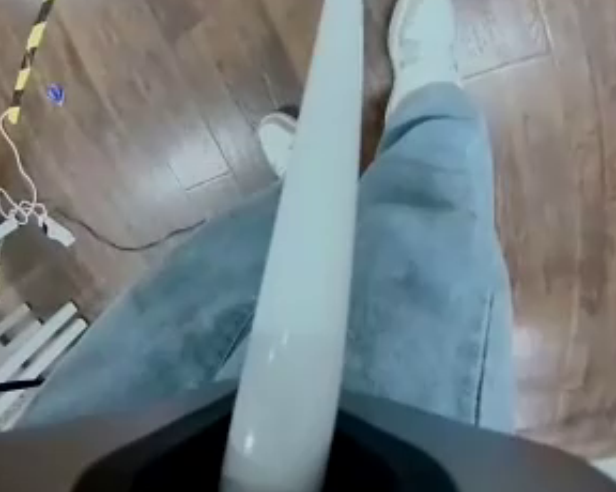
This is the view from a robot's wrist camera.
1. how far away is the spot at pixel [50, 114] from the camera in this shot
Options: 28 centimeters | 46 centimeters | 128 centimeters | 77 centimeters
77 centimeters
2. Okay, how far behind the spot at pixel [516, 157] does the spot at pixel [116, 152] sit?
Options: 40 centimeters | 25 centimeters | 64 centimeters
25 centimeters
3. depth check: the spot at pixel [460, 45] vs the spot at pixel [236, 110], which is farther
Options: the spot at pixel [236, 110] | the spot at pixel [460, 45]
the spot at pixel [236, 110]
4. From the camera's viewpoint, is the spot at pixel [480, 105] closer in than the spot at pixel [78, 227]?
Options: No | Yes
Yes
